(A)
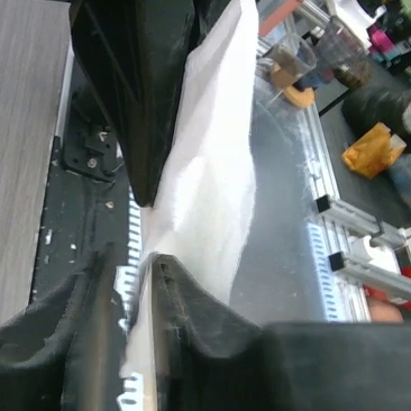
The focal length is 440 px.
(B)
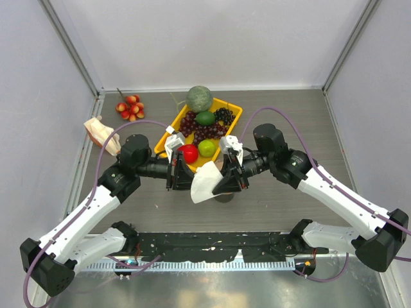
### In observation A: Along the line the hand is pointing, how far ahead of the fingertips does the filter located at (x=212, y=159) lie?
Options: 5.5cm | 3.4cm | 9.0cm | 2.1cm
2.1cm

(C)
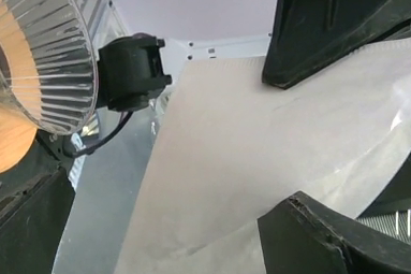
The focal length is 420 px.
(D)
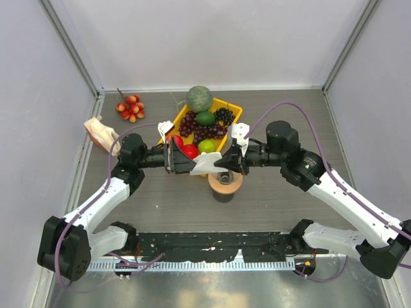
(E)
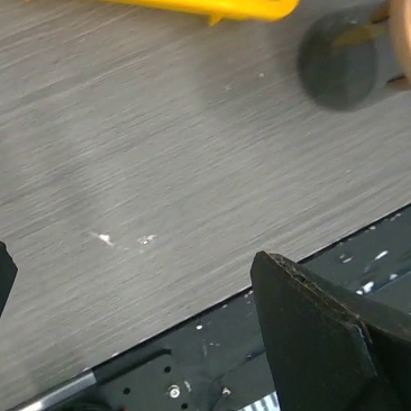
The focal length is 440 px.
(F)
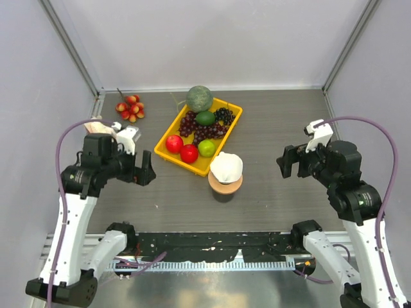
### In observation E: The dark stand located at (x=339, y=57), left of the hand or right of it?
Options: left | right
right

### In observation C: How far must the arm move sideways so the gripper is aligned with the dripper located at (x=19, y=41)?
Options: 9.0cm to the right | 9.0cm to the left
9.0cm to the left

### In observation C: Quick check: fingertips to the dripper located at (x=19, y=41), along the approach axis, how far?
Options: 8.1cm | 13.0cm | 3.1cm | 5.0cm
13.0cm

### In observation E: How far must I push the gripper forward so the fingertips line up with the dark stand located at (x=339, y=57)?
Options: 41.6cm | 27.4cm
27.4cm

